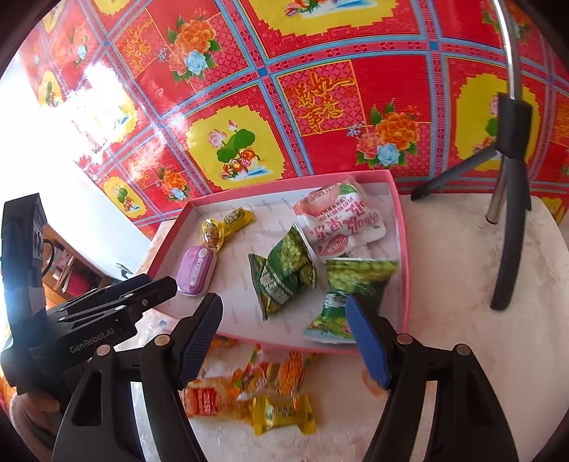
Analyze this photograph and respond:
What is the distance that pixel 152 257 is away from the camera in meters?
0.312

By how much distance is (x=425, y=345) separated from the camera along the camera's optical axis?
12.0cm

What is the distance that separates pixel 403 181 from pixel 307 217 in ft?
0.382

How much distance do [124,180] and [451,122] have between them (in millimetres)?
473

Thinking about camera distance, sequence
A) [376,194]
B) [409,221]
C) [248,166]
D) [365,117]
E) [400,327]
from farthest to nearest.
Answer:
[248,166]
[376,194]
[409,221]
[365,117]
[400,327]

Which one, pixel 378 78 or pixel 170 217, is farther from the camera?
pixel 170 217

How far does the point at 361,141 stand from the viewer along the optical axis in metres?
0.185

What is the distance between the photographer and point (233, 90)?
6.62 inches

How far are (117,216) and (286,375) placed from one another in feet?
1.789

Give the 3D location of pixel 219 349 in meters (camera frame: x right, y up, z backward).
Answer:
(-0.060, -0.102, -0.174)

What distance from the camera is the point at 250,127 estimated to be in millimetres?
199

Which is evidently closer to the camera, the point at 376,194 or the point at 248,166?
the point at 376,194

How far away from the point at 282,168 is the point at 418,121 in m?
0.153

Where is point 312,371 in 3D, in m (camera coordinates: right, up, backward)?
(0.020, -0.099, -0.141)

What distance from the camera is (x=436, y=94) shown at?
121 millimetres

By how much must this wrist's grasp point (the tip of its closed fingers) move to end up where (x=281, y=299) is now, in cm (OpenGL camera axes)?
(-0.4, -1.2, -3.8)

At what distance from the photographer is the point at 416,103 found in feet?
0.446

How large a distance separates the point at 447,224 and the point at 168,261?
0.338m

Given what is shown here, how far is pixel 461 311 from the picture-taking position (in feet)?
0.398

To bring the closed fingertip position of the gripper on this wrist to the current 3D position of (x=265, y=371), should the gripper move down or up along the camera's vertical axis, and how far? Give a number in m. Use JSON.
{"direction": "down", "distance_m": 0.056}

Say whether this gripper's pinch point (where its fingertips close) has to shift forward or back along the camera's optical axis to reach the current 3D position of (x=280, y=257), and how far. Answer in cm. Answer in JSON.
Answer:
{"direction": "forward", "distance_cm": 4.9}

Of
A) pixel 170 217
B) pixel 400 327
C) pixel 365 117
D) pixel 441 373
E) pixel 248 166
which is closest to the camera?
pixel 441 373

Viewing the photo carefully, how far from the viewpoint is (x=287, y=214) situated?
9.96 inches

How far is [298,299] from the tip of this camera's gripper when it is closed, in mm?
56

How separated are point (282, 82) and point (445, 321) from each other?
0.235 metres

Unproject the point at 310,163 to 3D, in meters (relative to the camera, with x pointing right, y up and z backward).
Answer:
(0.027, 0.079, -0.221)

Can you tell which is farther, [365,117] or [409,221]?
[409,221]
